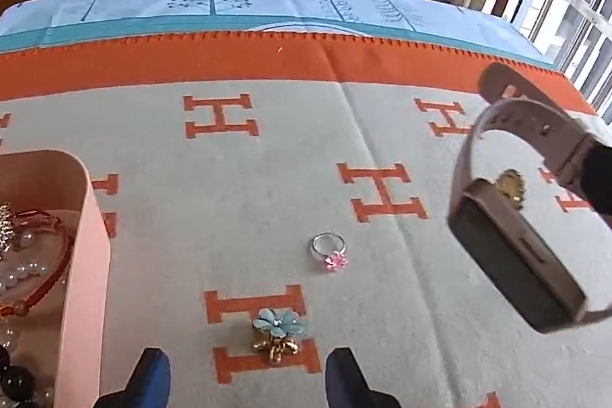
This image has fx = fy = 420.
<question>The charm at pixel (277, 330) is fixed in place; which horizontal direction should the watch be shifted to reach it?</question>
<answer>left</answer>
<question>relative to the camera, is the charm farther or closer than the watch?</question>
<answer>farther</answer>
<question>in the photo, does the watch have to go down or up to get to the charm?</question>
<answer>down</answer>
<question>Does the charm span more than 2 inches in width? Return a boolean.</question>
<answer>false</answer>
